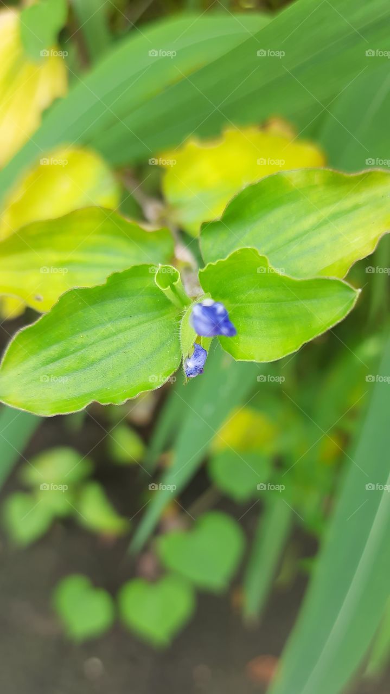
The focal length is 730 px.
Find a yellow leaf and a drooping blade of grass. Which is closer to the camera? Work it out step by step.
Yellow leaf: pixel (228, 168), depth ≈ 20.5 cm
Drooping blade of grass: pixel (200, 428), depth ≈ 22.9 cm
Compare the depths: 20.5 < 22.9
Answer: yellow leaf
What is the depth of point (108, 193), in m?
0.213
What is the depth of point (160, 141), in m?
0.220
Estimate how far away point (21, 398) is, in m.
0.150
